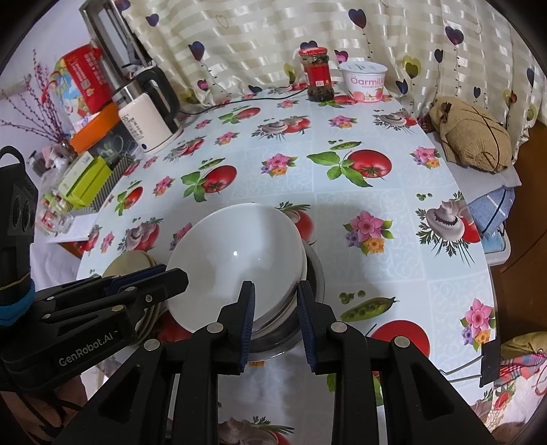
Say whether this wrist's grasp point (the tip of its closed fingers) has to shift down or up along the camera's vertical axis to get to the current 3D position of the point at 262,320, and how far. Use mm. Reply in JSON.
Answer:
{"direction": "down", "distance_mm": 18}

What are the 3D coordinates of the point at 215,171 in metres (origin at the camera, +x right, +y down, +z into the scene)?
(-0.105, -0.112, 0.362)

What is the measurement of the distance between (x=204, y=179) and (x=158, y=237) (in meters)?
0.132

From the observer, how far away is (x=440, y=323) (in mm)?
145

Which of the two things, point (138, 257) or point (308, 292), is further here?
point (138, 257)

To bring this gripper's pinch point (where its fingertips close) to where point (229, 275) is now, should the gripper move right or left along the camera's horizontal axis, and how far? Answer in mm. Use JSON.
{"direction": "left", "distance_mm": 40}

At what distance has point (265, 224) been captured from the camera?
0.545 feet

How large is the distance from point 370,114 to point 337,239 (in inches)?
12.24

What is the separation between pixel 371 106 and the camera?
0.371 metres

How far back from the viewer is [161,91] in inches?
16.58

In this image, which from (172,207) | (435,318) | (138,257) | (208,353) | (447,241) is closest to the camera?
(208,353)

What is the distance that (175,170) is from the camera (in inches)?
16.11

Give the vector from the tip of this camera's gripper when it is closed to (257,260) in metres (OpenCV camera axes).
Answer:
(-0.014, -0.013, 0.045)

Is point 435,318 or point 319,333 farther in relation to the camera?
point 435,318

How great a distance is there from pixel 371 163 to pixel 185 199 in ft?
1.017

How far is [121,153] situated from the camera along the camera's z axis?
0.568 meters

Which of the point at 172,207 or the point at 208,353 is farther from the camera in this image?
the point at 172,207

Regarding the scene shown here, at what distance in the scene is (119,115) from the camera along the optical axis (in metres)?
0.405

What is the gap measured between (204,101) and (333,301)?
697 millimetres

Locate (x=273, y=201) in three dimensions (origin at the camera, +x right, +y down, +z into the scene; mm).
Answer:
(0, -43, 284)

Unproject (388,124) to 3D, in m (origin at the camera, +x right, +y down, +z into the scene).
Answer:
(0.222, -0.210, 0.323)

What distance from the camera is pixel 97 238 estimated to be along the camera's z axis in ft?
1.265

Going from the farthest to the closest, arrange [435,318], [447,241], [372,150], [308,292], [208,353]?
[372,150], [447,241], [435,318], [308,292], [208,353]

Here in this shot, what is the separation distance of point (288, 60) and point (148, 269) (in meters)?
0.598

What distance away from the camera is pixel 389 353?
0.062 meters

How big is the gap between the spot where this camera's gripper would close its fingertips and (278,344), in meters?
0.057

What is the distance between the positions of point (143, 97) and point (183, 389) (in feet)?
2.032
